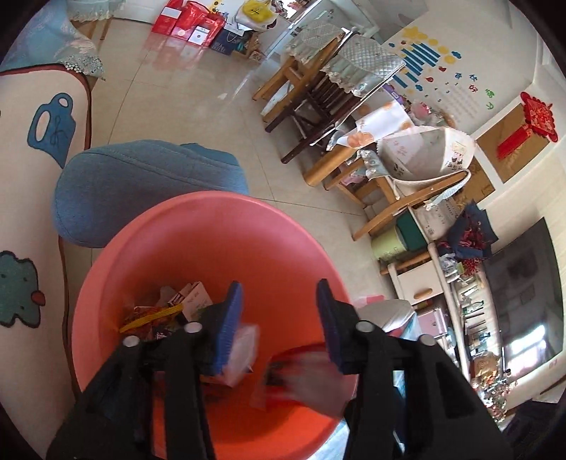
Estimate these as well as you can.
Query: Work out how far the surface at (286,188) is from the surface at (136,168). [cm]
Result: 106 cm
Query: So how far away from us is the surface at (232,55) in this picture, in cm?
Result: 210 cm
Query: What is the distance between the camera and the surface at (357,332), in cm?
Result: 7 cm
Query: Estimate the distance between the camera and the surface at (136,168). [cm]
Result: 17 cm
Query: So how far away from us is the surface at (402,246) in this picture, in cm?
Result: 138 cm
